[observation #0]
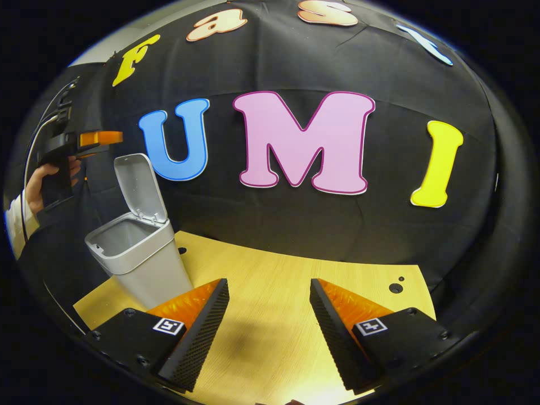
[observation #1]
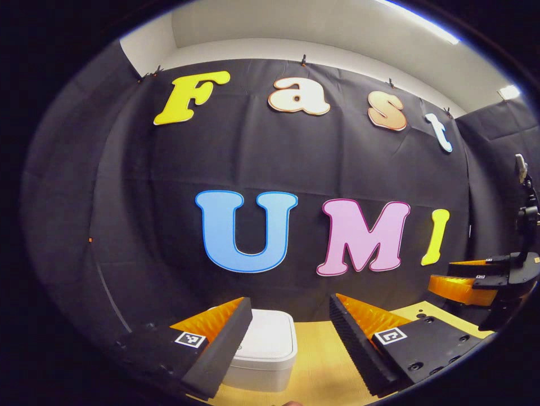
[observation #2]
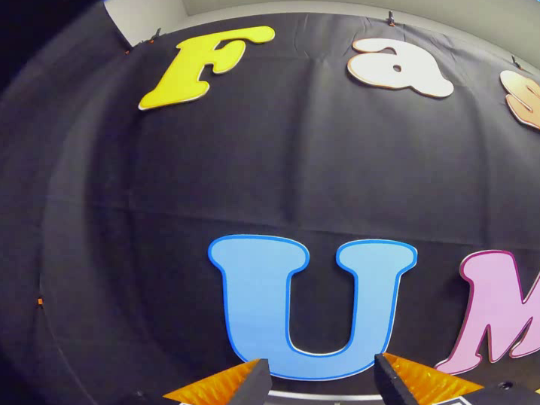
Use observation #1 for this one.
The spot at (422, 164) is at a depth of 54.0cm.
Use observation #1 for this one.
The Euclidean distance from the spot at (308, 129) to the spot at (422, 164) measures 51.2cm.
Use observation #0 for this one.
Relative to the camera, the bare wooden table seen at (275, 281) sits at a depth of 53.0cm.
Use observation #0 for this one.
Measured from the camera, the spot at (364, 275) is 51.8cm away.
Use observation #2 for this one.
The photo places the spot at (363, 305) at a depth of 34.0cm.
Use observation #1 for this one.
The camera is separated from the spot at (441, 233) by 54.1cm.
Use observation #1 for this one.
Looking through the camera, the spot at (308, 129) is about 58.0cm away.
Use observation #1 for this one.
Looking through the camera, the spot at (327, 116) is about 57.2cm away.
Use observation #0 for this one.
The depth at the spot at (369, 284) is 47.5cm.
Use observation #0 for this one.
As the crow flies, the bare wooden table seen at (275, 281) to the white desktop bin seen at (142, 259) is 40.2cm.
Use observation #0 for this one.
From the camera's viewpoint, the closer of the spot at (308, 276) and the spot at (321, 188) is the spot at (321, 188).
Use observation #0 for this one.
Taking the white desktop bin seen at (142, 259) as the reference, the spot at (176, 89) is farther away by 14.0cm.
